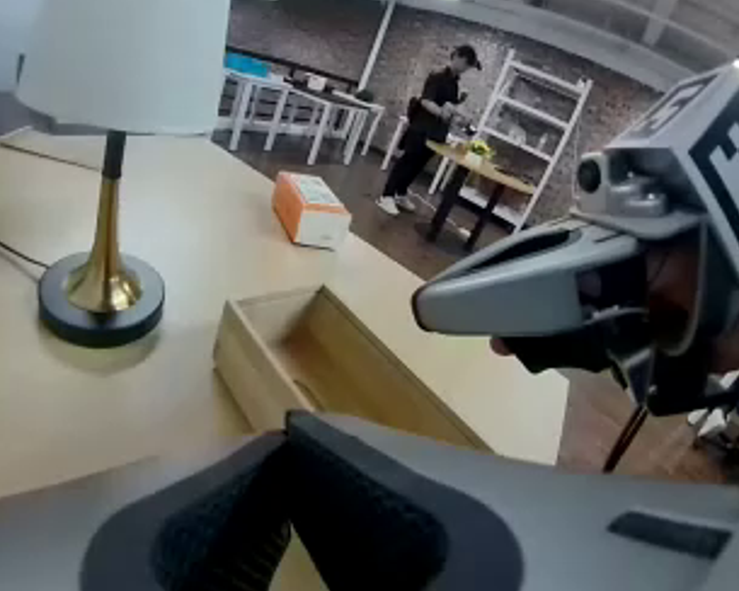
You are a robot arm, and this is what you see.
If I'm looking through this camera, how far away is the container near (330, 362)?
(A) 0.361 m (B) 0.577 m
A

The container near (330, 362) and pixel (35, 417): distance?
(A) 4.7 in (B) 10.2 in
B

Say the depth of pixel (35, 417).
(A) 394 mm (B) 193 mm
B

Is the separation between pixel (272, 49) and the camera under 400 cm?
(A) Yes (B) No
B

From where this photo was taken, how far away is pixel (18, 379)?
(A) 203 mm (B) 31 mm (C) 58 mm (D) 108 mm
A

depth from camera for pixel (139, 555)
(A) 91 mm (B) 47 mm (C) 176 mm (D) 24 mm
B

